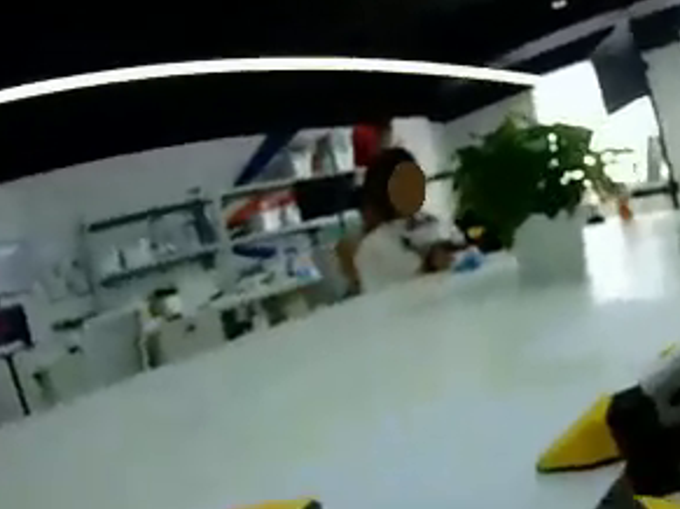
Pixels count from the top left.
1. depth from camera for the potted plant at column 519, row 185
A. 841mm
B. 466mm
A.
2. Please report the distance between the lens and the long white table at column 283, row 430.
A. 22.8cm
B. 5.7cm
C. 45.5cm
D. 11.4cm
C.
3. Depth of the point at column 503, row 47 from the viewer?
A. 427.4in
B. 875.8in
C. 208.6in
C.
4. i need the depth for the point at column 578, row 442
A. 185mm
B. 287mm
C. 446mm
A.
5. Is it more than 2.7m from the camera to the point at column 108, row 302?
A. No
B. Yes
B.
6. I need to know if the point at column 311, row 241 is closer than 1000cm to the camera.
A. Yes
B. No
A.
